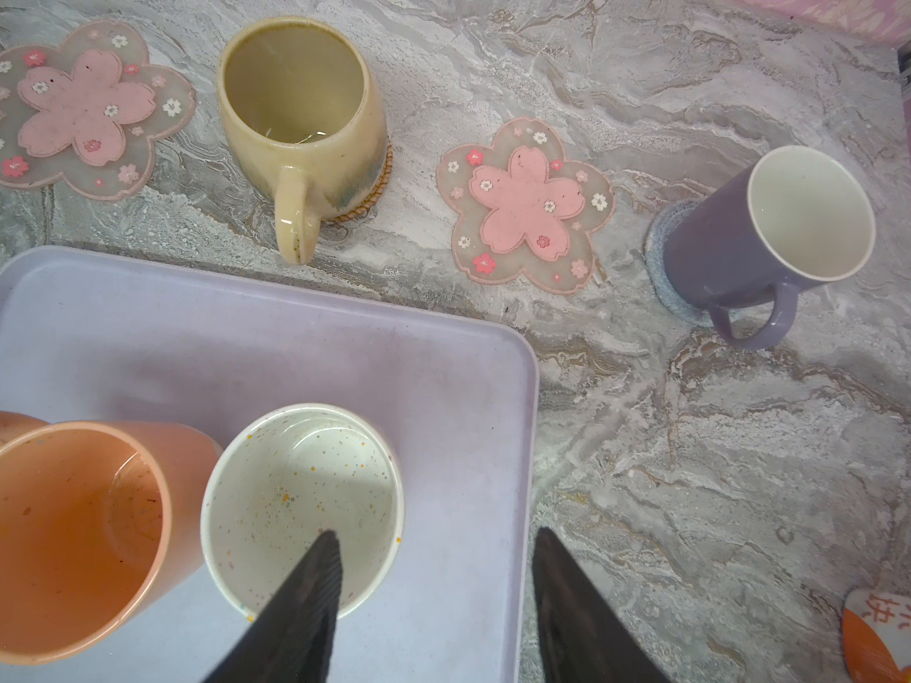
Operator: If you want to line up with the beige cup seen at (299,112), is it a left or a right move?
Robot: Left!
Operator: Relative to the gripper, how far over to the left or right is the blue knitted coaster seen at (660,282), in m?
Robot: Estimate: 0.188 meters to the right.
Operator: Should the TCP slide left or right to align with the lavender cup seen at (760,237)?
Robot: I'm going with right.
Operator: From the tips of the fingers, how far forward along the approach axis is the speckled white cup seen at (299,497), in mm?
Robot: 118 millimeters forward.
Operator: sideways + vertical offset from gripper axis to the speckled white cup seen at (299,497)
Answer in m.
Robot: Go 0.089 meters to the left and 0.114 meters down.
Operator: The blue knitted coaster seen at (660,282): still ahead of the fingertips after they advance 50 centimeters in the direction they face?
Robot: No.
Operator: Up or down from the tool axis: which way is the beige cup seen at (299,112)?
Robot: In the gripper's own frame, pointing straight at the beige cup seen at (299,112) requires the gripper to move up.
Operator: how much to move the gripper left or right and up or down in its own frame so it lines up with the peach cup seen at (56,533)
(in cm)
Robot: Aligning the claw with the peach cup seen at (56,533) in gripper coordinates takes 20.1 centimeters to the left and 9.1 centimeters down.
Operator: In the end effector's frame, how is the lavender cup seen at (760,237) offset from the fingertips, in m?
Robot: In the gripper's own frame, the offset from the fingertips to the lavender cup seen at (760,237) is 0.198 meters to the right, 0.034 meters up and 0.173 meters forward.
